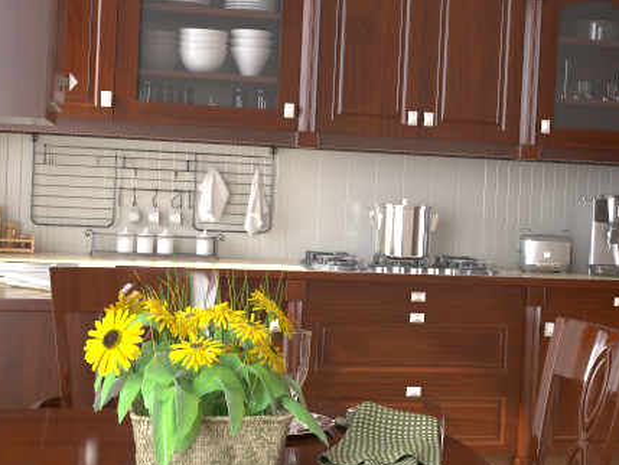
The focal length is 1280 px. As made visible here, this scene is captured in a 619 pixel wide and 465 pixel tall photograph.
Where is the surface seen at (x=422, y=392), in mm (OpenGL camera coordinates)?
(415, -587, -4687)

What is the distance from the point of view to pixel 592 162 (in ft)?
16.0

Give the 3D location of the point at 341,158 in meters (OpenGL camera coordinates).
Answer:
(0.13, 0.30, -5.19)

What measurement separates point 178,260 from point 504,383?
1295 mm

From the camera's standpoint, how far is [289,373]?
6.49ft

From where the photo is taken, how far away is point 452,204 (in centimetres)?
527

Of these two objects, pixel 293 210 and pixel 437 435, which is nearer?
pixel 437 435

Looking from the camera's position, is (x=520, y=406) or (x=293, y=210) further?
(x=293, y=210)

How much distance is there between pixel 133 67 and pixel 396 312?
4.19 feet

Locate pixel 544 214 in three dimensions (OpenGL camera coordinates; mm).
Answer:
(993, 76, -5322)

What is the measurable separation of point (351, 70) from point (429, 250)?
0.76 m

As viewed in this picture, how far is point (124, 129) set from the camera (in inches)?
182

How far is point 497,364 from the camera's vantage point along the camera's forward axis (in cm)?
473

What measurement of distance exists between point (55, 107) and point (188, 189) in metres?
1.59

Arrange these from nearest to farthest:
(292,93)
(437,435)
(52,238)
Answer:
(437,435) → (292,93) → (52,238)

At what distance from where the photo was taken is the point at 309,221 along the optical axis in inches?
204

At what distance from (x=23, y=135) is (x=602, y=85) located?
2222 mm

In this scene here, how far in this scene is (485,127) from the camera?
15.7 ft

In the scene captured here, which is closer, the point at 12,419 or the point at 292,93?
the point at 12,419

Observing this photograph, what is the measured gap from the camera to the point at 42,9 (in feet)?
10.6

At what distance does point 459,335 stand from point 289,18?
4.33 feet

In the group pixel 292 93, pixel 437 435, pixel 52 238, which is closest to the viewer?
pixel 437 435

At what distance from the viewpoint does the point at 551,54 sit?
482 centimetres
